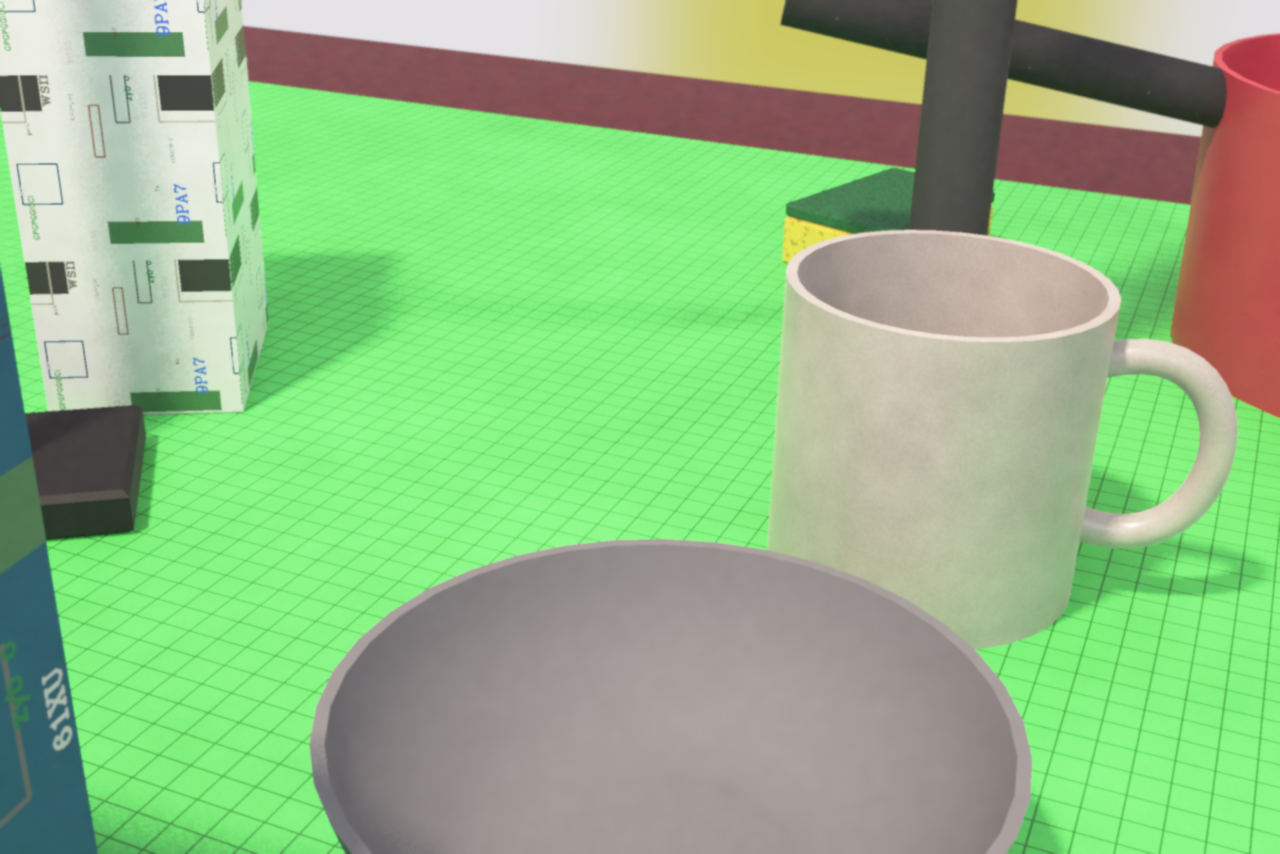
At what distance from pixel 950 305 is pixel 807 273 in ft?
0.178

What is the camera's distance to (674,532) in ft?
1.532

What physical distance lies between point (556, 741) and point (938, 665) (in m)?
0.092

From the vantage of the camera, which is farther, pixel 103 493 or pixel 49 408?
pixel 49 408

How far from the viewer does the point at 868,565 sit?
1.331 feet

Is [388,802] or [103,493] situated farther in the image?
[103,493]

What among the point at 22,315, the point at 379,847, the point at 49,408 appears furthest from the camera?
the point at 22,315

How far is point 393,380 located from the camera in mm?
568

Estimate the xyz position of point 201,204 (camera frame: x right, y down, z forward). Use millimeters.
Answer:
(-148, -75, 504)

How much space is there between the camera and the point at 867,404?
38.8 centimetres

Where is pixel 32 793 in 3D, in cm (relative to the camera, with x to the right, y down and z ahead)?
(-9.2, 5.6, 22.7)

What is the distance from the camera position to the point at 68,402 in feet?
1.733

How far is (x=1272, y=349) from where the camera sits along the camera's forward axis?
552 millimetres

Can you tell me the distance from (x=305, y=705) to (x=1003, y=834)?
7.23 inches

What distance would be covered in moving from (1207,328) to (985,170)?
0.146 metres

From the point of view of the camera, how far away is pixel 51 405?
52.8cm

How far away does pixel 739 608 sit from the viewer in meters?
0.372
